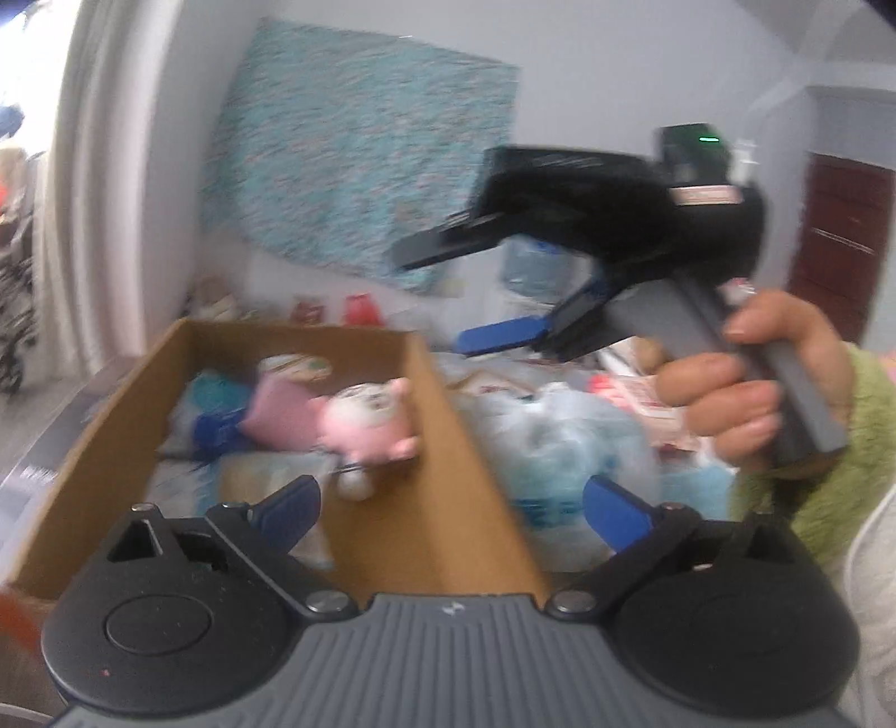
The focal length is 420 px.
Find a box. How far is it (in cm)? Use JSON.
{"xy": [437, 529], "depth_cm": 33.4}
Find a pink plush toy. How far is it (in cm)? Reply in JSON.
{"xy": [365, 423], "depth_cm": 38.5}
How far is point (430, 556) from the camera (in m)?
0.330
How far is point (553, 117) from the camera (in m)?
1.680
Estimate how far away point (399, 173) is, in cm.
172.5
